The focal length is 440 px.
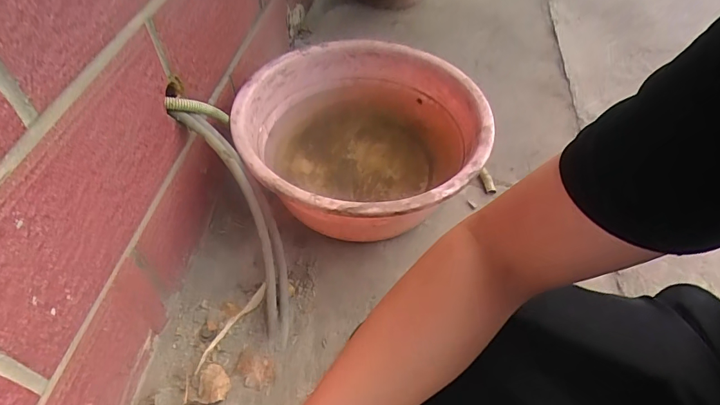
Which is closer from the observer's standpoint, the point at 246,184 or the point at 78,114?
the point at 78,114

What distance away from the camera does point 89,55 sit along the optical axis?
0.491 meters

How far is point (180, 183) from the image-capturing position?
0.714 meters

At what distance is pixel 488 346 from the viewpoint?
14.74 inches

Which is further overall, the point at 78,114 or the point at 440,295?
the point at 78,114

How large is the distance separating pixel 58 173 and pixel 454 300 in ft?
1.372

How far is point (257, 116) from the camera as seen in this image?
33.10 inches

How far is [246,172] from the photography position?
695mm

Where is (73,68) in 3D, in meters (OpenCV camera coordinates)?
(-0.303, -0.141, 0.468)

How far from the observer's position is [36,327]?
45.5 cm

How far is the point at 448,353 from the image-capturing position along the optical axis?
361 millimetres

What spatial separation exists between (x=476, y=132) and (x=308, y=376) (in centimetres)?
50.5

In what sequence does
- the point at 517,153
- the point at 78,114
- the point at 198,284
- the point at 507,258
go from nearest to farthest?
1. the point at 507,258
2. the point at 78,114
3. the point at 198,284
4. the point at 517,153

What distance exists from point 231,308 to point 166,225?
176 mm

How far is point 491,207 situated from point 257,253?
53.7cm

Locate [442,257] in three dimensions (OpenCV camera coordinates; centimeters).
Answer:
(6.6, 4.4, 35.5)

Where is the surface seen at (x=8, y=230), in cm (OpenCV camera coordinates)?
(-32.7, 2.6, 41.2)

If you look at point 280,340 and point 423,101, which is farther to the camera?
point 423,101

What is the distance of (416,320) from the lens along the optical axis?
1.162 feet

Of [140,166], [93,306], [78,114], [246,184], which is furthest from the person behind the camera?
[246,184]

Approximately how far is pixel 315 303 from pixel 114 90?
44.1cm

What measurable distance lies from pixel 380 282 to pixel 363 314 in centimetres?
6.8

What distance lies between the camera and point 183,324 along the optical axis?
729 mm
